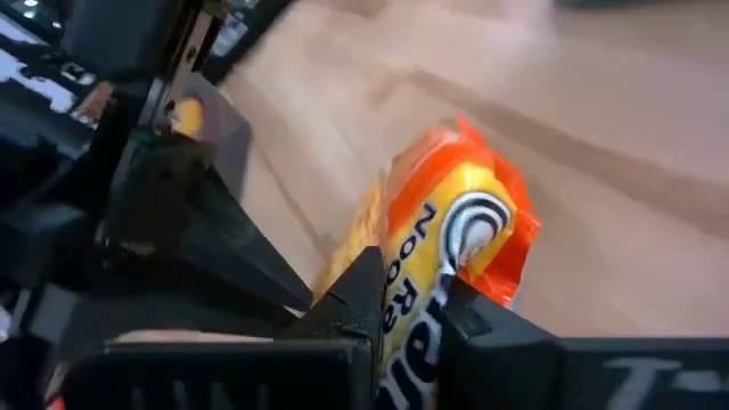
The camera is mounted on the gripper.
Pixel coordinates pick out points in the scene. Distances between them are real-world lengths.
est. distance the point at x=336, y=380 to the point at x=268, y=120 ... 33.5 cm.
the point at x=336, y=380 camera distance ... 3.6 cm.
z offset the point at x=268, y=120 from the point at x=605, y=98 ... 19.6 cm.
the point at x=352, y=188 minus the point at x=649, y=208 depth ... 9.9 cm.
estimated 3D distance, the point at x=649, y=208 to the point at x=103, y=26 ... 17.0 cm.
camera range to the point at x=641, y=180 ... 12.8 cm.
